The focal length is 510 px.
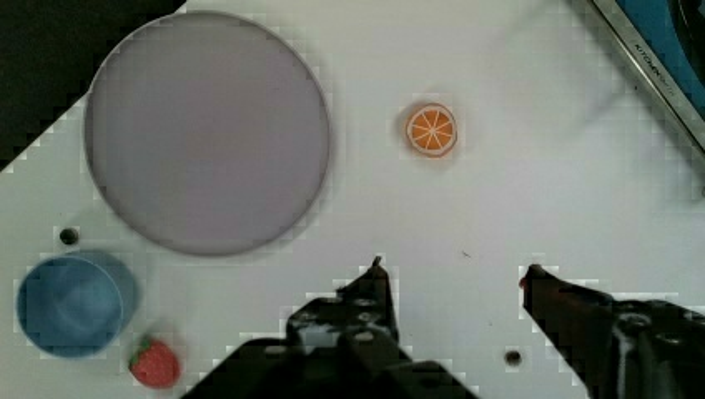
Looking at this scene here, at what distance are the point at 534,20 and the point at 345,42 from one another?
0.202 meters

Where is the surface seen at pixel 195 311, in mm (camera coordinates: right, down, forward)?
(-173, 123, 537)

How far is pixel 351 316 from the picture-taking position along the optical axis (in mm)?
121

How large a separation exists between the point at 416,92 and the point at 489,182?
12.2cm

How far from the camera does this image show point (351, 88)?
0.544 metres

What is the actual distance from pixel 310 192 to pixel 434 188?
132mm

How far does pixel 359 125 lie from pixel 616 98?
10.64 inches

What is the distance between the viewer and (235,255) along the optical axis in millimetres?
538

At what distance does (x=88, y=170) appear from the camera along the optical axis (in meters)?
0.535

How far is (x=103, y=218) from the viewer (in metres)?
0.542

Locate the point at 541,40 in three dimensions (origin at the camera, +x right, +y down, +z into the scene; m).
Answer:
(0.190, -0.162, 0.545)

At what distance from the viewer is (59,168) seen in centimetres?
54.3

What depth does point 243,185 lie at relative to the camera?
1.780ft

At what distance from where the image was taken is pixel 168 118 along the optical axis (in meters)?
0.536

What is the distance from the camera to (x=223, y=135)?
54.1cm

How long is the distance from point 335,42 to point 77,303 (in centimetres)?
38.2

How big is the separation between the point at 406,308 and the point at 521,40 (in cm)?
30.7

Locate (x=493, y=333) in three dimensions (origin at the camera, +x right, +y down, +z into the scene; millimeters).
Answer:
(137, 145, 534)
